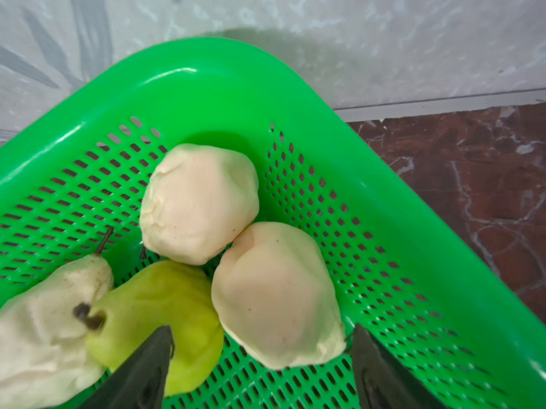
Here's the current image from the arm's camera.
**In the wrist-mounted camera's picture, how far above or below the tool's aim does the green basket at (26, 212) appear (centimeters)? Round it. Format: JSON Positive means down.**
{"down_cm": -3}

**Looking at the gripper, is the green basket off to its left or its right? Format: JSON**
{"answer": "left"}

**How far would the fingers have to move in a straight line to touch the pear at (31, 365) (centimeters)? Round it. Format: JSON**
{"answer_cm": 12}

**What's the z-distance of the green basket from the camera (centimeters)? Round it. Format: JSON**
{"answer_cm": 13}

